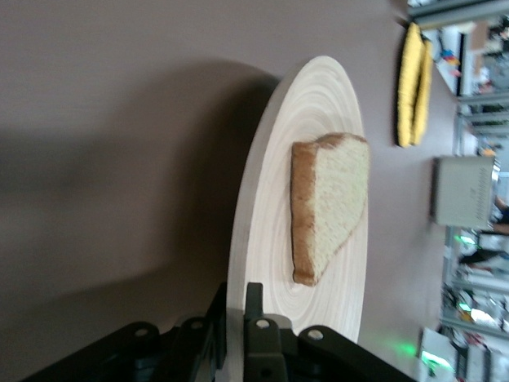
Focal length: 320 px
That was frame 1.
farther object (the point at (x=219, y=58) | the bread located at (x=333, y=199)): The bread located at (x=333, y=199).
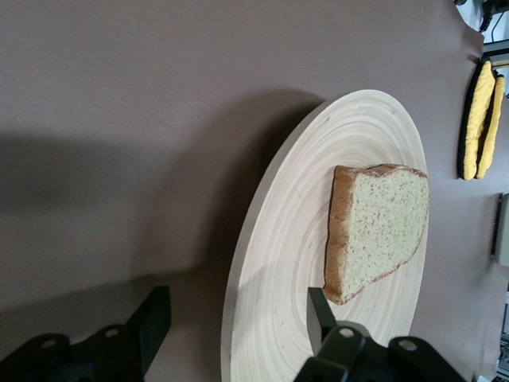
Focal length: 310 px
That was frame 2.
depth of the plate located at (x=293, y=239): 22 cm.
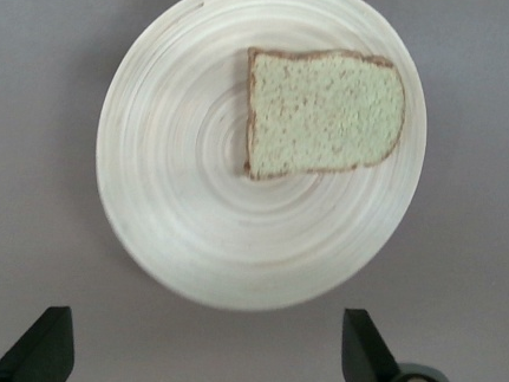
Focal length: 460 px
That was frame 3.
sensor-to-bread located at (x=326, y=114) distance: 41 cm.
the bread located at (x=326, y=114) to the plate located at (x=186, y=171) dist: 14 cm.
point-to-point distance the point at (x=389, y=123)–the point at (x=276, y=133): 10 cm.
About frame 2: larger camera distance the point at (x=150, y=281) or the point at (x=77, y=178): The point at (x=150, y=281).
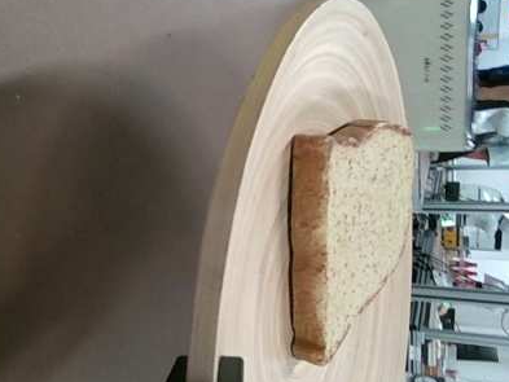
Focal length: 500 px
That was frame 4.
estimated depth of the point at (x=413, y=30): 67 cm.
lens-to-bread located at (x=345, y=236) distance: 23 cm.
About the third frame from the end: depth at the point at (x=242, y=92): 20 cm.
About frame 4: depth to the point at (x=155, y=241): 30 cm.
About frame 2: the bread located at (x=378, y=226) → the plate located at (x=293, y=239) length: 10 cm.
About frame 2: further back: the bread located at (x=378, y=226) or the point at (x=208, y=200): The bread located at (x=378, y=226).
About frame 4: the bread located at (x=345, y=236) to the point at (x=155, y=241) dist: 12 cm.
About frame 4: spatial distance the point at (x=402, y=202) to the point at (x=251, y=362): 14 cm.
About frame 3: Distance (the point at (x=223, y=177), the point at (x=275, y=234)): 8 cm.
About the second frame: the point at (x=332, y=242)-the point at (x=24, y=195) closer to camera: The point at (x=24, y=195).
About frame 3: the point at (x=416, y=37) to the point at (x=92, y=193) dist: 34 cm.
